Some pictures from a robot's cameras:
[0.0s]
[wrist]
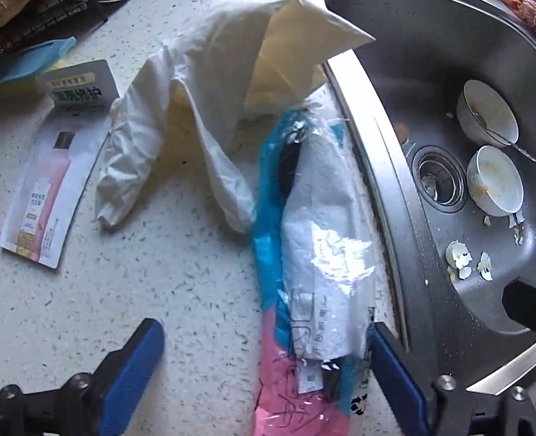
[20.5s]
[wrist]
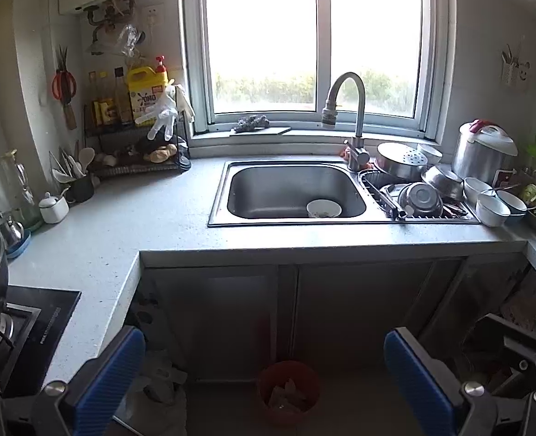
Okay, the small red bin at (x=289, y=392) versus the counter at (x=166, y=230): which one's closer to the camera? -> the counter
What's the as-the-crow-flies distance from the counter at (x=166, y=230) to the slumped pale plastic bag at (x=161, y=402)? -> 0.630 metres
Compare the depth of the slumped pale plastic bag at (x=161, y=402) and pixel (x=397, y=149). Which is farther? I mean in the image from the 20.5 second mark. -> pixel (x=397, y=149)
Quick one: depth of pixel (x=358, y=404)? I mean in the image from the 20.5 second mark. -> 0.891 metres
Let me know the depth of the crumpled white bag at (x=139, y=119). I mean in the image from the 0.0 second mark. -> 0.105 metres
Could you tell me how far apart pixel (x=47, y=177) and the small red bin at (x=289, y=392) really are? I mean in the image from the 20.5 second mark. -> 1.116 metres
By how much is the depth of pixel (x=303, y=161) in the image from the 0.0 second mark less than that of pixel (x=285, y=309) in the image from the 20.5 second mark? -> 0.601 metres
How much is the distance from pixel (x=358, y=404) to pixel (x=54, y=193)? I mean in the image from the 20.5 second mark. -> 1.339 metres
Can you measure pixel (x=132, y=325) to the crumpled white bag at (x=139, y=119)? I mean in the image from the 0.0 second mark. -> 0.088 metres
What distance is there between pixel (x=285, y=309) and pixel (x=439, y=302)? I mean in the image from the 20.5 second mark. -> 0.487 metres
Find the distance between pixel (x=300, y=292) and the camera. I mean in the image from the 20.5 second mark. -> 0.677 metres
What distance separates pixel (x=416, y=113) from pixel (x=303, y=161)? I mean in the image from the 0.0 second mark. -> 0.355 metres
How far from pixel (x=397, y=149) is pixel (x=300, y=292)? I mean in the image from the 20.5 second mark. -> 0.635 metres
